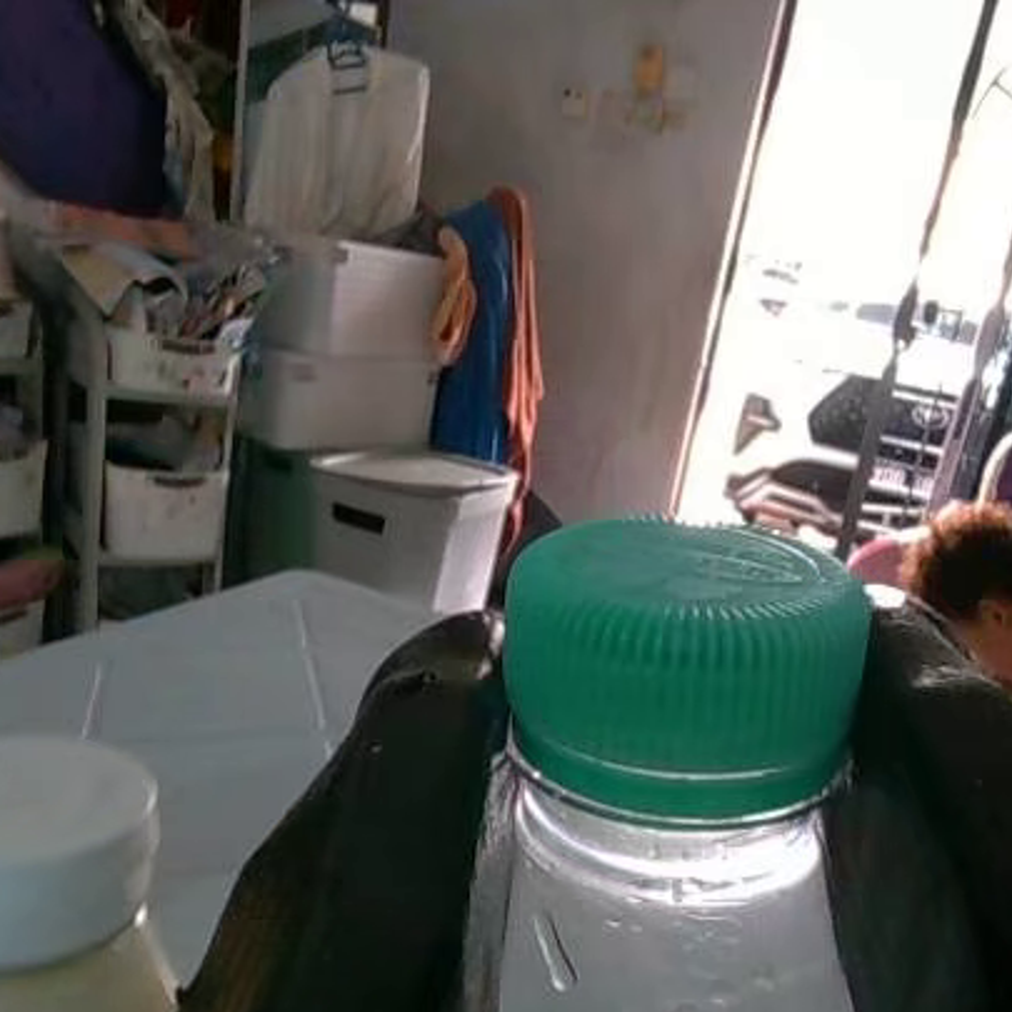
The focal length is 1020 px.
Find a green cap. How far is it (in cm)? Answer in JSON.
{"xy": [685, 663], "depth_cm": 7.4}
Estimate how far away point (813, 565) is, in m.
0.087
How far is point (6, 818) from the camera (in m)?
0.140
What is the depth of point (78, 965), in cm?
15.2
